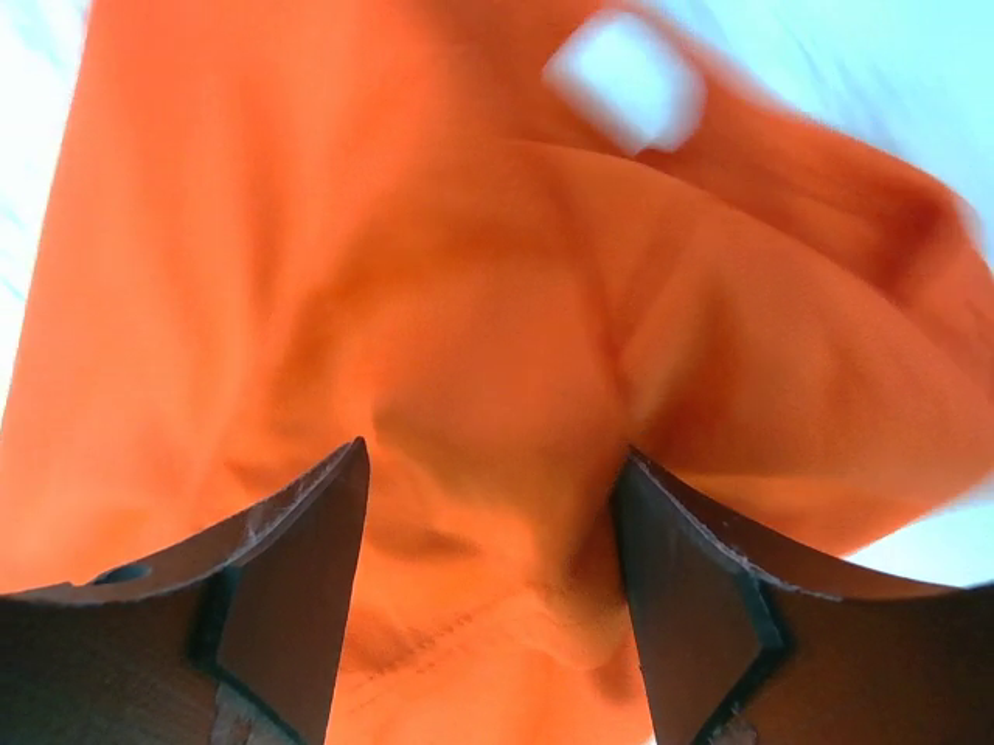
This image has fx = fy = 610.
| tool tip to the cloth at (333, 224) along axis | 4.0 cm |
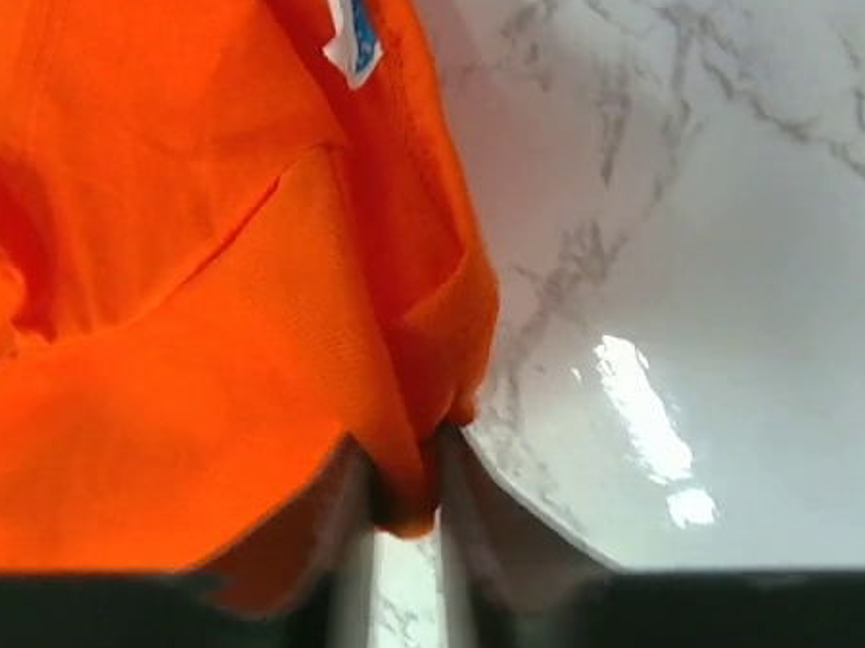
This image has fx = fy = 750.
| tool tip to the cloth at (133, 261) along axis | 7.8 cm |
